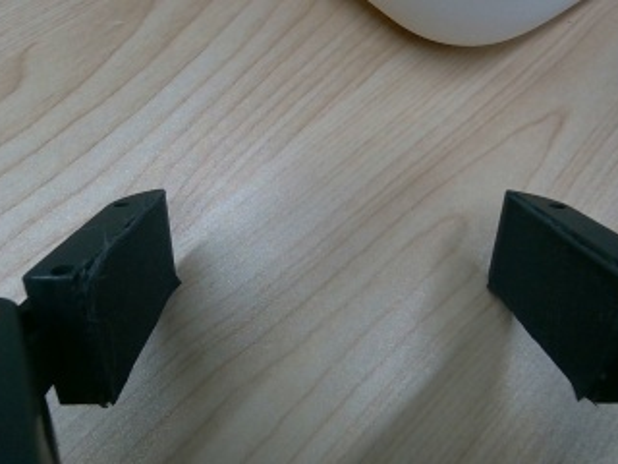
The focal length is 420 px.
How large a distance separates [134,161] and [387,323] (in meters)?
0.083

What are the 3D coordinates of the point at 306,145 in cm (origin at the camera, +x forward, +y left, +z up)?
(12.3, 0.1, 2.5)

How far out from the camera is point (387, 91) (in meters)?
0.131

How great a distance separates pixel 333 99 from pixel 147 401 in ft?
0.320

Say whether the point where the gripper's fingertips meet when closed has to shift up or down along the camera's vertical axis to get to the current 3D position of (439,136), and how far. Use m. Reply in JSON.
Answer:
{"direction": "up", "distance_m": 0.024}

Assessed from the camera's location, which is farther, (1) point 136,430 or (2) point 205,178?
(2) point 205,178

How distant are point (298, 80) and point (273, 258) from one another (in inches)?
2.34

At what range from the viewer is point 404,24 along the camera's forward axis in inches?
5.17

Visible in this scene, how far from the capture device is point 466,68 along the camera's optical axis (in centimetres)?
13.6

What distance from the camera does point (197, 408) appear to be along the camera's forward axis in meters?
0.095

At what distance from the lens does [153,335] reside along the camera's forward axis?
102mm

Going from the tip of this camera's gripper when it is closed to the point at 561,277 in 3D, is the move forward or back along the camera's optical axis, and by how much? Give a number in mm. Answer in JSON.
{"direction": "back", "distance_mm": 33}

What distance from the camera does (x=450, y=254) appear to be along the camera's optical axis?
0.364 feet

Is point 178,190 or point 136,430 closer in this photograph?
point 136,430

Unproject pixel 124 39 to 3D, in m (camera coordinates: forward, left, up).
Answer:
(0.138, 0.061, 0.064)

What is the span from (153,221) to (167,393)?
0.041 meters

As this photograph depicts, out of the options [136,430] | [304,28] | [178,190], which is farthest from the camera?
[304,28]

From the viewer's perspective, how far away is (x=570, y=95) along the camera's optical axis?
13.2cm

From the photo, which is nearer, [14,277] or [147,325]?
[147,325]

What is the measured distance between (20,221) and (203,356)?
0.209 feet

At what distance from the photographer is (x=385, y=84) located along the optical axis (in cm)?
13.3

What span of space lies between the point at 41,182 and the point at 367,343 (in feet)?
0.327

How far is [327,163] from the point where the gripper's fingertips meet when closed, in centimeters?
2.0

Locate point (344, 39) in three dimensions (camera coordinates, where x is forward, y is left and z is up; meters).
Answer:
(0.139, -0.012, 0.064)

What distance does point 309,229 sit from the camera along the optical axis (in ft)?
0.371

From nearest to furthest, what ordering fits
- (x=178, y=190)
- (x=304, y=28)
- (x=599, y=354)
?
(x=599, y=354)
(x=178, y=190)
(x=304, y=28)

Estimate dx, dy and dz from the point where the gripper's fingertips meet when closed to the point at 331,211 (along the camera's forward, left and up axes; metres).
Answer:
(0.007, -0.002, 0.001)
